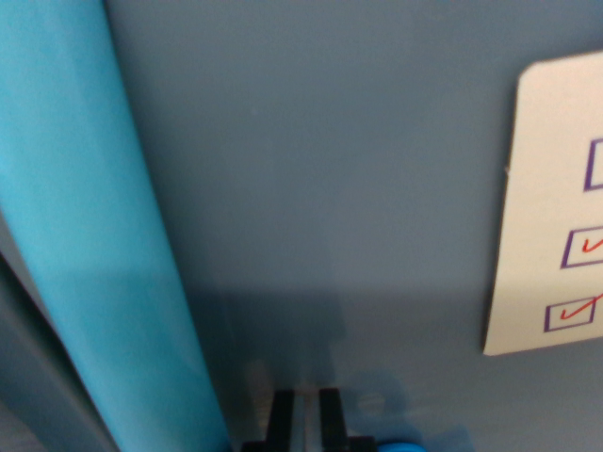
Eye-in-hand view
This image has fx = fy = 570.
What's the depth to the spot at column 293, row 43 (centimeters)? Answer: 10.3 cm.
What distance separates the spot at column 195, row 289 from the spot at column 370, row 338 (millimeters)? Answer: Estimated: 46 mm.
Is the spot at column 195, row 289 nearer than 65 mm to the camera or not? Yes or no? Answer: No.
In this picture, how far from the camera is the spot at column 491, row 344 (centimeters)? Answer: The depth is 15.1 cm.
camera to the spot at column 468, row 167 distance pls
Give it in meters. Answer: About 0.119 m.
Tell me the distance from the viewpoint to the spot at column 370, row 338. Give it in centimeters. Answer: Around 14.6 cm.
